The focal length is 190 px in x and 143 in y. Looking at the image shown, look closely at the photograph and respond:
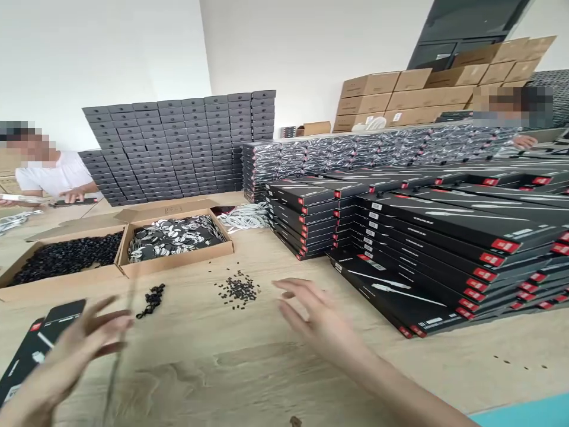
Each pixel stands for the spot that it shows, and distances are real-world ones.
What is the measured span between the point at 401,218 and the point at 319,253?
200 millimetres

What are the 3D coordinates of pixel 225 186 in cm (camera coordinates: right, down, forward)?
(-31.0, -19.7, 99.2)

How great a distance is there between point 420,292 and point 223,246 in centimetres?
41.6

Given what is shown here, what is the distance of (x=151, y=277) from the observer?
1.349ft

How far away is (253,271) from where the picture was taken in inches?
19.59

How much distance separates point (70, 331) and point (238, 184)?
37.07 inches

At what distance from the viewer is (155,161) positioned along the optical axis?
74.0 cm

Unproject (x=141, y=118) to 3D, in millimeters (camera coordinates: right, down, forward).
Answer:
(-560, -523, 618)

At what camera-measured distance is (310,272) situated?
1.721 feet

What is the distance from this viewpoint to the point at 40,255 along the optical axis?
0.382 meters

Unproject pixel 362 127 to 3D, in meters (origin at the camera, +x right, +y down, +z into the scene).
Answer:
(0.797, -1.266, 2.517)

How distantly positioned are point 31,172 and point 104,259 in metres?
1.100

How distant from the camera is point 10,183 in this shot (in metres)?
1.363

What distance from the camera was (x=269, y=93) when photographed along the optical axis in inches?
30.89

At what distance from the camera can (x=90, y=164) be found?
1.987 feet

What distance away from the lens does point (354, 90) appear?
2588mm

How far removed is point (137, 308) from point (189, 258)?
0.189 metres

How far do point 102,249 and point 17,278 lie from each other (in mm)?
211
